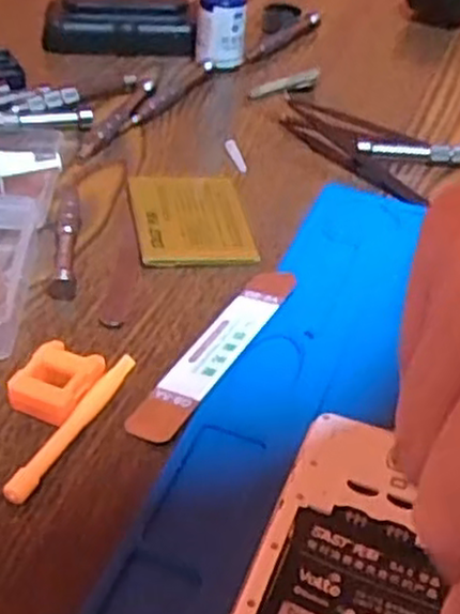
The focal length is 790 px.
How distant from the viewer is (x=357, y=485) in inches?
10.58

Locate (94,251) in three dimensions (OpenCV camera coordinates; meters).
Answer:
(-0.065, -0.025, 0.382)

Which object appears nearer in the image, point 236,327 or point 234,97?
point 236,327

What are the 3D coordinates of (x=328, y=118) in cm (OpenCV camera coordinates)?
(5.7, -10.8, 50.6)

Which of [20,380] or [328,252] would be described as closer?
[20,380]

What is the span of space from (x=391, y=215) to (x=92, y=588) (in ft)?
0.868

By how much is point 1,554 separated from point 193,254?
184mm

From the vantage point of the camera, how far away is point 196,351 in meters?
0.328

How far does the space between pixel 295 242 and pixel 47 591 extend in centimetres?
22.0

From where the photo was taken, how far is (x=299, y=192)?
0.444 meters

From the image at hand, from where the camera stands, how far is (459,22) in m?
0.665

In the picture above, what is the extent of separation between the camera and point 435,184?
0.472m

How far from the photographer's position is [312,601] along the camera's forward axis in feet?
0.765

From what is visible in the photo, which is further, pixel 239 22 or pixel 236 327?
pixel 239 22

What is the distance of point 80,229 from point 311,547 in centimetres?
20.7

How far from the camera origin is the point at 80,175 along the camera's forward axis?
0.437 meters

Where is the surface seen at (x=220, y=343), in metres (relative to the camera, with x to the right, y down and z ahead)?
(-0.004, 0.016, 0.330)

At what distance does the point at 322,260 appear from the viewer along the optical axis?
15.16 inches

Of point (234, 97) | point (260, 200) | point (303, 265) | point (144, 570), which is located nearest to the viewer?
point (144, 570)

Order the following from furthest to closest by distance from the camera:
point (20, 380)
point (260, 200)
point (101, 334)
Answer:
1. point (260, 200)
2. point (101, 334)
3. point (20, 380)

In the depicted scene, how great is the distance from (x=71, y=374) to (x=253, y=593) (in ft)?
0.372

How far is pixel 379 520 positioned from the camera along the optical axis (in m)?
0.258

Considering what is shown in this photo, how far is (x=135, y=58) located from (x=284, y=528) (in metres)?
0.403
